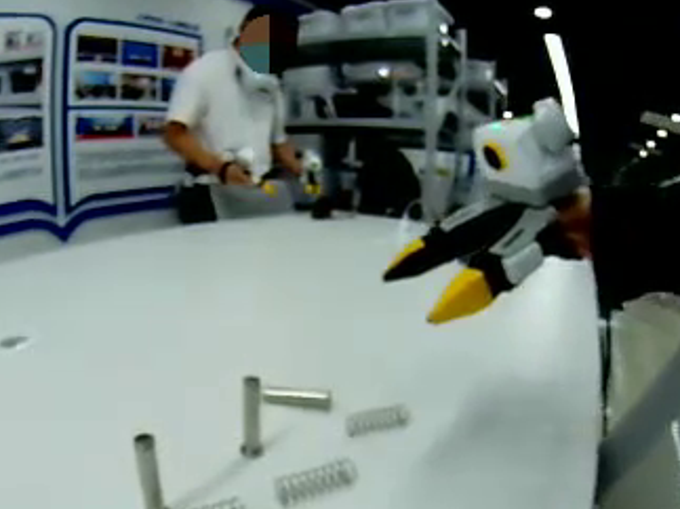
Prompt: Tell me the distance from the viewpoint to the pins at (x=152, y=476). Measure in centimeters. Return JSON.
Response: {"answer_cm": 19.8}

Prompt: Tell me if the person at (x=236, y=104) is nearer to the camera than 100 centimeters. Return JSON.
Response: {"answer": false}

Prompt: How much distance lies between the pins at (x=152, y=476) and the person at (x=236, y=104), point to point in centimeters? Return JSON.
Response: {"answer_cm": 155.2}

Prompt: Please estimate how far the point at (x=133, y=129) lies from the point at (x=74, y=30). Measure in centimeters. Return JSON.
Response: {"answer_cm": 70.9}

